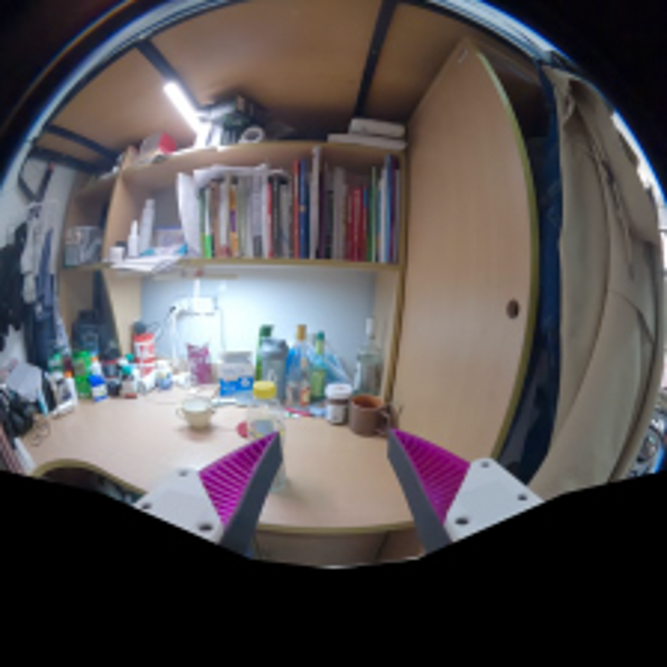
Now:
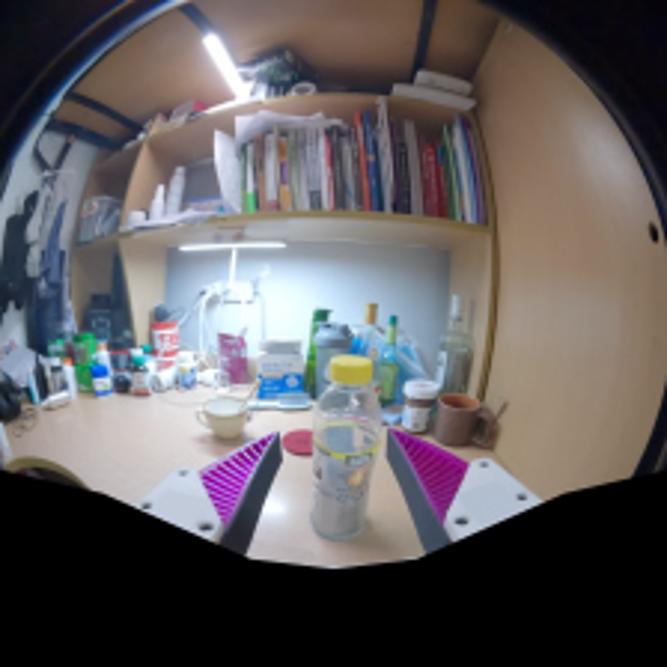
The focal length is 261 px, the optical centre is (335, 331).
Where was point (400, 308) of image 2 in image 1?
[335, 318]
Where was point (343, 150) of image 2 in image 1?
[282, 198]
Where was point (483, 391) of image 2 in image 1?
[391, 392]
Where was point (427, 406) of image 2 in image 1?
[343, 404]
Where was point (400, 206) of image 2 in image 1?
[322, 252]
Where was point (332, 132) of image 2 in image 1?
[273, 180]
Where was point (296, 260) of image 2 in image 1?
[248, 279]
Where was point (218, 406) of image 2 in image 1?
[192, 405]
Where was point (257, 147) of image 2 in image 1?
[212, 194]
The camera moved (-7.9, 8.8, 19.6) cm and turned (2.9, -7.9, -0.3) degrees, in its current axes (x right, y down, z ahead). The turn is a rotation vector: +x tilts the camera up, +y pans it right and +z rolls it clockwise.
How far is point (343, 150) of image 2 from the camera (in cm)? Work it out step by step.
In image 1: (282, 198)
Lens distortion: too large to triangulate
Depth by eye ≈ 52.6 cm
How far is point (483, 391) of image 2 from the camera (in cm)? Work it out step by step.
In image 1: (391, 392)
Lens distortion: too large to triangulate
Depth by eye ≈ 53.4 cm
